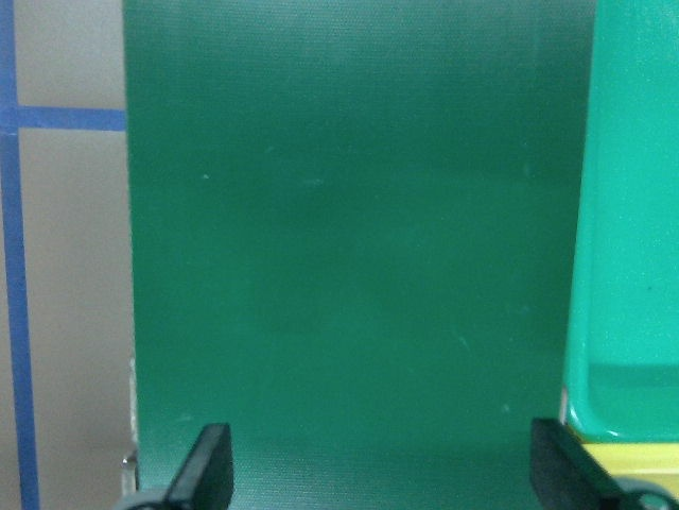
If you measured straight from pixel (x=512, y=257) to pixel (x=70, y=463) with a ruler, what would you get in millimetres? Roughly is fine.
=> 247 millimeters
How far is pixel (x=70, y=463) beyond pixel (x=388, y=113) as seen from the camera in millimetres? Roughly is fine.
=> 96 millimeters
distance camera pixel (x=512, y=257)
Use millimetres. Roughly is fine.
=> 165 millimeters
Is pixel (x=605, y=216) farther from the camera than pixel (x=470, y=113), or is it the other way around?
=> pixel (x=605, y=216)
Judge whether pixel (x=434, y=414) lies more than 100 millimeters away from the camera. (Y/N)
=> Y
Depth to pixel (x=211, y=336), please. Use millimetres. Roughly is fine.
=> 172 millimeters
